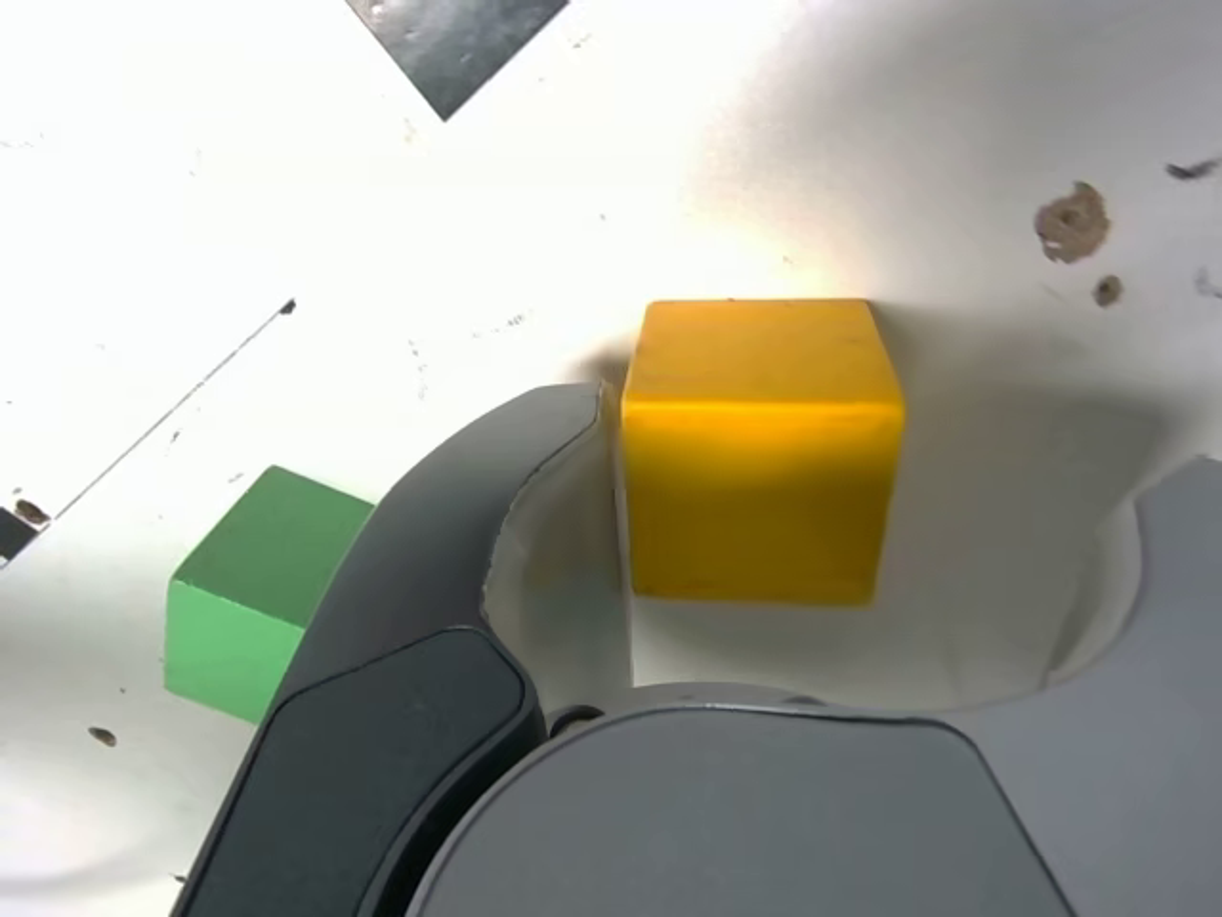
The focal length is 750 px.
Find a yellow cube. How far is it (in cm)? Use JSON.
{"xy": [762, 449], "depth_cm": 10.7}
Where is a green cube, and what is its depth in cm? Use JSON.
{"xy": [249, 608], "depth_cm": 14.7}
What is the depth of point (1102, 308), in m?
0.130
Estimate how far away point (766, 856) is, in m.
0.051
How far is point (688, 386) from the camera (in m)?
0.109
